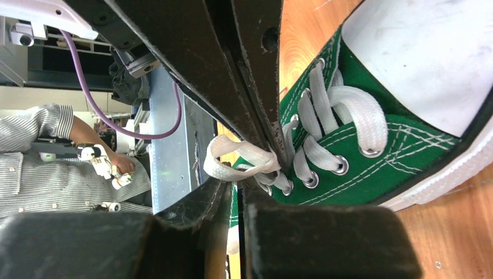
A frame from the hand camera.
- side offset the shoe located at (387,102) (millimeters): 65 to the right
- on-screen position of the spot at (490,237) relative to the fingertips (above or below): below
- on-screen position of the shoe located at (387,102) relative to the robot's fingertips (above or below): above
